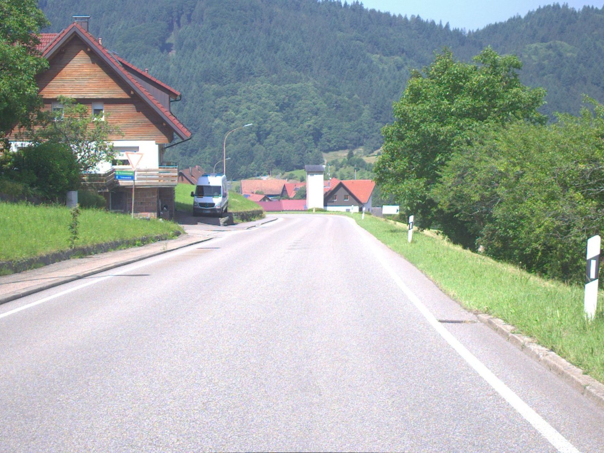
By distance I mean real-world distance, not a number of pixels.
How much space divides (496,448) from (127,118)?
70011mm

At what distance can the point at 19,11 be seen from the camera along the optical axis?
188ft

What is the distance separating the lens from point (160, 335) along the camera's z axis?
15.0 meters

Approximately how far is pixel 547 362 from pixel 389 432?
410 centimetres

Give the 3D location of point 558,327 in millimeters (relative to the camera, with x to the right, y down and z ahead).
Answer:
(2650, 1039, 13409)

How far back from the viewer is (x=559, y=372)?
38.0 feet

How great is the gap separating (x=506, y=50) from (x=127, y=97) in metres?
27.2

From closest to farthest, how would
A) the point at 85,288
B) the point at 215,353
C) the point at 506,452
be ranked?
the point at 506,452, the point at 215,353, the point at 85,288

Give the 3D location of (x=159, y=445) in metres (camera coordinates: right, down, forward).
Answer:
(-0.90, 1.37, 8.14)

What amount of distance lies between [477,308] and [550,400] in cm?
871

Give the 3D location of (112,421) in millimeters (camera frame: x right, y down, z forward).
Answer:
(-1327, 1356, 9064)

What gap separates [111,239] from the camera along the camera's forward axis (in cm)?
3742

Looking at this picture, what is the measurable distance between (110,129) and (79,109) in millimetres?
2506

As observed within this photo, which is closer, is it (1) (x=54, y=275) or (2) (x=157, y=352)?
(2) (x=157, y=352)

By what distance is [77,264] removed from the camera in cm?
3023

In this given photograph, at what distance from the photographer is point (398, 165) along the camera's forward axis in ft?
188

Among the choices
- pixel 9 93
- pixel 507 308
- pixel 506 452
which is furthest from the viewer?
pixel 9 93

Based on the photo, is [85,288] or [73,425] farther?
[85,288]

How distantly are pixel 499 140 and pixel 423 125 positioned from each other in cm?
926

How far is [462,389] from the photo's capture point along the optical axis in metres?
10.7

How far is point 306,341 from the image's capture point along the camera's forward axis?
47.5 ft

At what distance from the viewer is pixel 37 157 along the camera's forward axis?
64358 mm

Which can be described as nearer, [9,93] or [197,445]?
[197,445]
